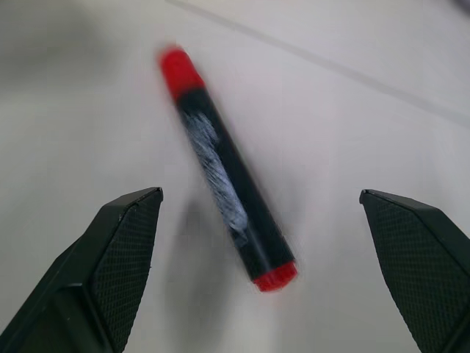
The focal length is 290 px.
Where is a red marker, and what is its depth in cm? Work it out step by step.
Position in the image: (223, 176)
Edges: (205, 177), (241, 159)
Size in pixels = sqrt((241 - 205)^2 + (177 - 159)^2) = 40 px
True size: about 1.7 cm
Depth = focal length * true size / size in pixels = 290 * 1.7 / 40 = 12.3 cm
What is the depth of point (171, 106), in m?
0.149
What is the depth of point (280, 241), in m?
0.113
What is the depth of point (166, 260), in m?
0.113
